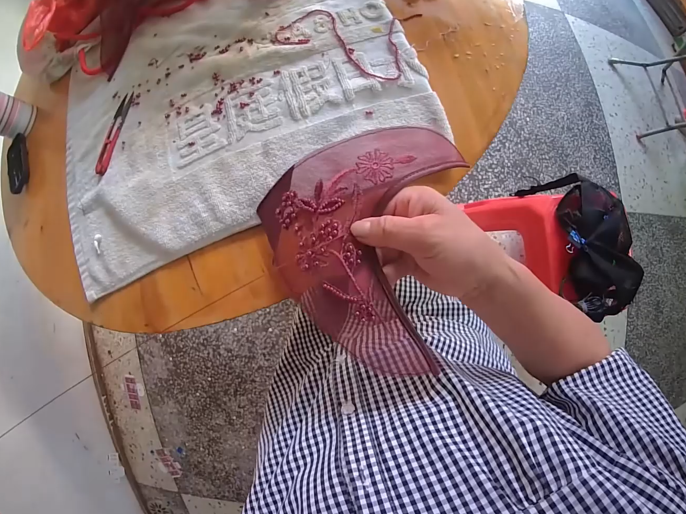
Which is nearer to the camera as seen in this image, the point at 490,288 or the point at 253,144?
the point at 490,288

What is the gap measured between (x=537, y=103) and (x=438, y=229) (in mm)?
1211

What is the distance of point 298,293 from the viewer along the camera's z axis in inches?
9.14

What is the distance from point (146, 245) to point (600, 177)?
144.0 centimetres

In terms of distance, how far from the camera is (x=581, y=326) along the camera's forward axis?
0.225 meters

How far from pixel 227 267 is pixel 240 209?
0.181 feet

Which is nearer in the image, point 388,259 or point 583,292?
point 388,259

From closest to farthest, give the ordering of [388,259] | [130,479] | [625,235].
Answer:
[388,259] < [625,235] < [130,479]

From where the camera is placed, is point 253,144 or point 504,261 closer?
point 504,261

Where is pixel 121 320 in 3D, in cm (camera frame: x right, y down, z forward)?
(-24.5, 6.4, 29.0)

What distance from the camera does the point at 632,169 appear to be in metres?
0.955

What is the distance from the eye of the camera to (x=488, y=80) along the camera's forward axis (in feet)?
0.931

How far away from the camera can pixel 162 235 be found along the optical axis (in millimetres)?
277

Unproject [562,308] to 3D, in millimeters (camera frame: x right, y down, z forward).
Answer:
(183, 40, 222)

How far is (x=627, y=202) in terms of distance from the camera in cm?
96.4

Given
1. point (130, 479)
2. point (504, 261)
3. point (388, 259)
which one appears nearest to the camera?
point (504, 261)

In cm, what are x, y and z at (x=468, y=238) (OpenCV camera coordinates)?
(8.1, -1.3, 19.8)

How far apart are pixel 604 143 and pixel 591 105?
0.188 meters

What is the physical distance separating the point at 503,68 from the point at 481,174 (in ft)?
2.537

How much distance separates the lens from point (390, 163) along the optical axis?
0.753 feet

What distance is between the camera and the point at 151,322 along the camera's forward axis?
28.8cm

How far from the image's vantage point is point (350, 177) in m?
0.229

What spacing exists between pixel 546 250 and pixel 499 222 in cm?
17.3
